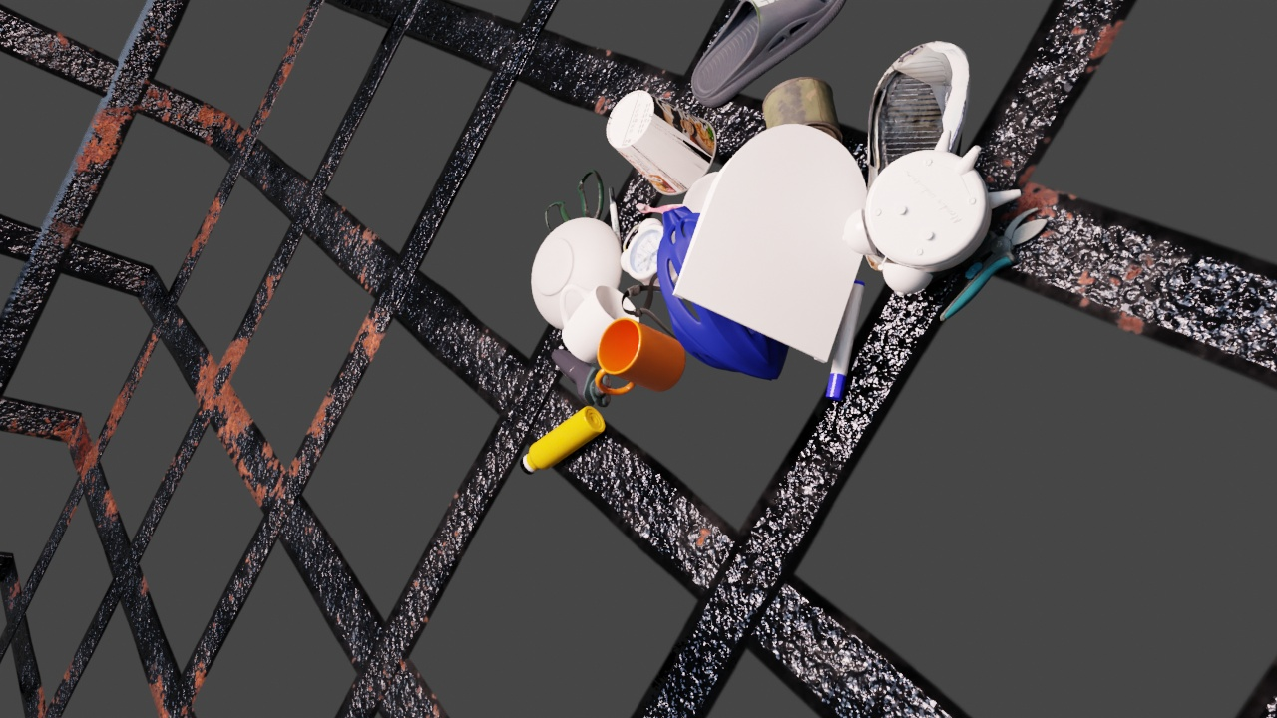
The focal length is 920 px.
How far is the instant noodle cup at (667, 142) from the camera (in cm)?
130.4
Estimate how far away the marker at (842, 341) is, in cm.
107.0
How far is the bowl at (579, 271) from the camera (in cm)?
138.2
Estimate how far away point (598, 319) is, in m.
1.264
